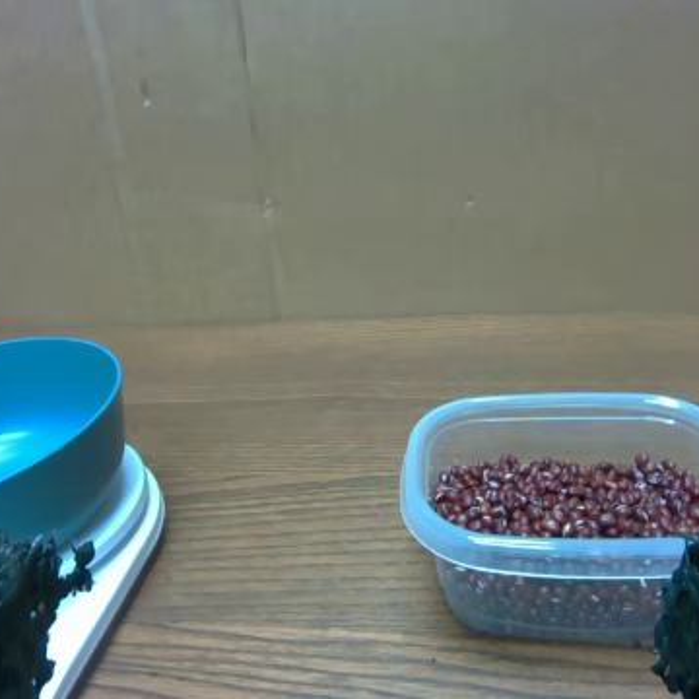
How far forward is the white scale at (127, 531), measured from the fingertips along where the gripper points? about 0.189 meters
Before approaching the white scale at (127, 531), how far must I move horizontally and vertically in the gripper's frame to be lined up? 0.130 meters to the left, then 0.156 meters down
